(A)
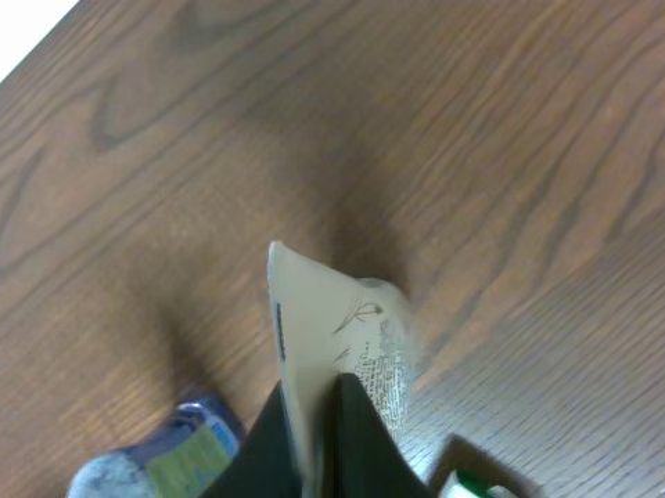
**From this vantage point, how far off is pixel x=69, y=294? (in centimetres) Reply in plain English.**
From where the picture was taken, pixel x=69, y=294 is about 30.5 cm away.

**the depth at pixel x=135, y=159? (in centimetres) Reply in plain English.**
From the lens, pixel x=135, y=159 is about 29.9 cm away.

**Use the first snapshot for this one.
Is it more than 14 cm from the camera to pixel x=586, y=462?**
Yes

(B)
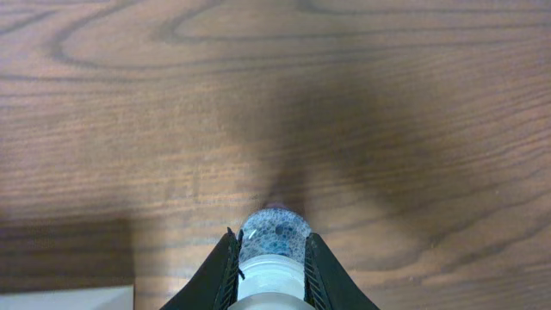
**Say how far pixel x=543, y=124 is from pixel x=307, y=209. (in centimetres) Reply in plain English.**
The direct distance between pixel x=543, y=124 and pixel x=307, y=209 works out to 21.4 cm.

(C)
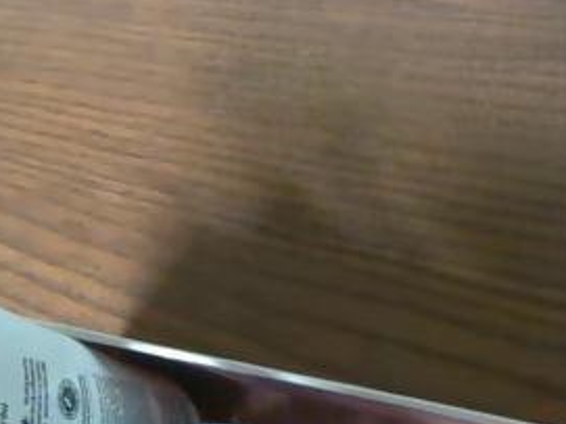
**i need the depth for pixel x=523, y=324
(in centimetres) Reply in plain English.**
The estimated depth of pixel x=523, y=324 from the camera is 22.7 cm.

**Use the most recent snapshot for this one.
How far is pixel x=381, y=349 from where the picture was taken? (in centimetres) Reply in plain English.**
The camera's distance to pixel x=381, y=349 comes out to 23.1 cm.

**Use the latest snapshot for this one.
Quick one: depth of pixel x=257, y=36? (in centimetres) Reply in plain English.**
The range from the camera to pixel x=257, y=36 is 28.0 cm.

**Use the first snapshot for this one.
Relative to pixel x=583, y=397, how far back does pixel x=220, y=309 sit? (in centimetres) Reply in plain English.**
Taking pixel x=583, y=397 as the reference, pixel x=220, y=309 is farther away by 3.8 cm.

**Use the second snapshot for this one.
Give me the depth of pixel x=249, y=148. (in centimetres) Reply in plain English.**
The camera is separated from pixel x=249, y=148 by 23.8 cm.

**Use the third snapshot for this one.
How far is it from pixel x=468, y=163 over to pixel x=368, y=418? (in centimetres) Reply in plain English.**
Taking depth into account, pixel x=468, y=163 and pixel x=368, y=418 are 9.4 cm apart.

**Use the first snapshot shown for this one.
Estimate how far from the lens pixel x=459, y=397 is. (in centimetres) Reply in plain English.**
The distance from the camera to pixel x=459, y=397 is 25.9 cm.

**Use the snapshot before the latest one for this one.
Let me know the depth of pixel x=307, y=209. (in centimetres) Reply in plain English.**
The depth at pixel x=307, y=209 is 22.6 cm.

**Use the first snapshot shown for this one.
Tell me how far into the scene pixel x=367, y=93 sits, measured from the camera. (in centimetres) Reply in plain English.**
The photo places pixel x=367, y=93 at a depth of 27.3 cm.

